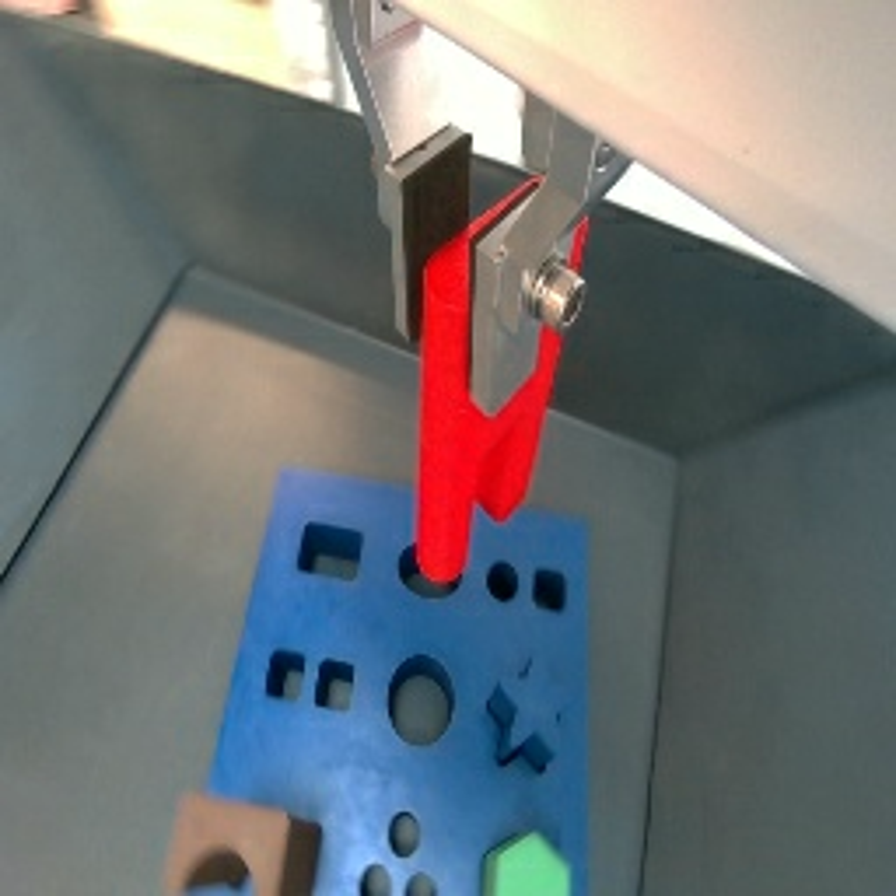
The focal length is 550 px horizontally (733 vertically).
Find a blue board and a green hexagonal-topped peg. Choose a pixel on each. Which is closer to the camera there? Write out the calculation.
Blue board: pixel (337, 628), depth ≈ 36.5 cm
Green hexagonal-topped peg: pixel (526, 862), depth ≈ 27.5 cm
Compare the depths: 27.5 < 36.5
Closer: green hexagonal-topped peg
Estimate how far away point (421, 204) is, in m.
0.131
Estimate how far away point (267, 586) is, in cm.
37.3
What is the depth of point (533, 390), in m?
0.181
